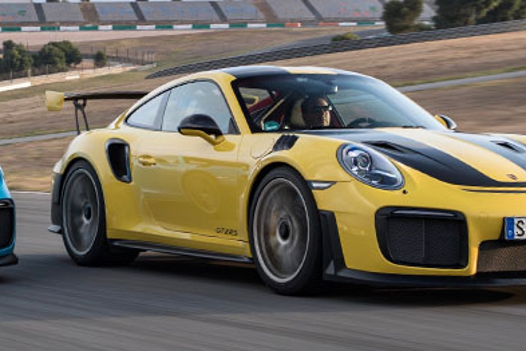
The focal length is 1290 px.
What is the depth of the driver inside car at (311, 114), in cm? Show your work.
Endpoints: (289, 115), (334, 115)
Physical size: about 25.4 cm
Size in pixels = 334 - 289 = 45 px
Depth = focal length * physical size / size in pixels = 1290 * 25.4 / 45 = 728.1 cm
